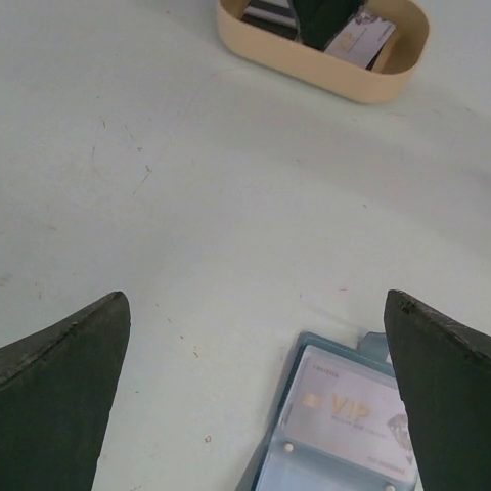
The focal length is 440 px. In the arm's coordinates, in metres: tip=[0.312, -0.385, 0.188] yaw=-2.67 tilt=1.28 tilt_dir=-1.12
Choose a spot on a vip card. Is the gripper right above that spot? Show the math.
Vip card: at (342, 412)
Going straight down, the gripper lands at: (242, 368)
Gap right in the picture ≈ 0.066 m
Gap up in the picture ≈ -0.030 m
Picture right, in the arm's axes = (cos(yaw), sin(yaw)) = (cos(-2.67), sin(-2.67)) = (-0.891, -0.454)
Picture up, in the arm's axes = (-sin(yaw), cos(yaw)) = (0.454, -0.891)
Move = gap right × picture right + gap up × picture up = 0.066 × (-0.891, -0.454) + (-0.030) × (0.454, -0.891) = (-0.072, -0.003) m
Goal = tip + move = (0.312, -0.385) + (-0.072, -0.003) = (0.240, -0.388) m
Distance to move = √((-0.072)² + (-0.003)²) = 0.072 m
Lined up (within 0.02 m)? 0.072 ≥ 0.02, so no
